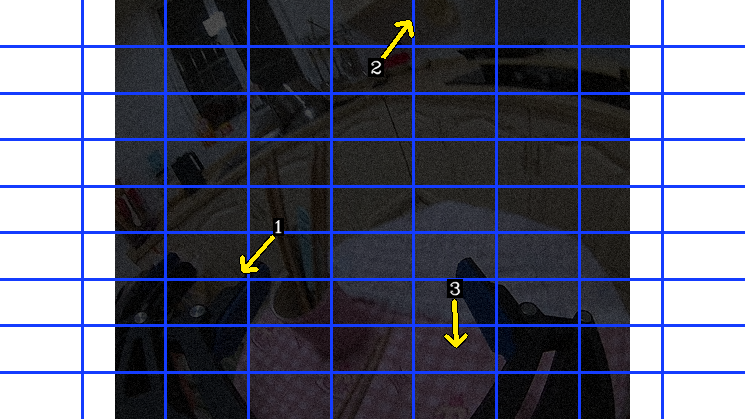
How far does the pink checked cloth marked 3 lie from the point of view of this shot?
0.226 m

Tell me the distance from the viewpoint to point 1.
1.139 m

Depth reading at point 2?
1.216 m

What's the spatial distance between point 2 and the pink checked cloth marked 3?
1.759 m

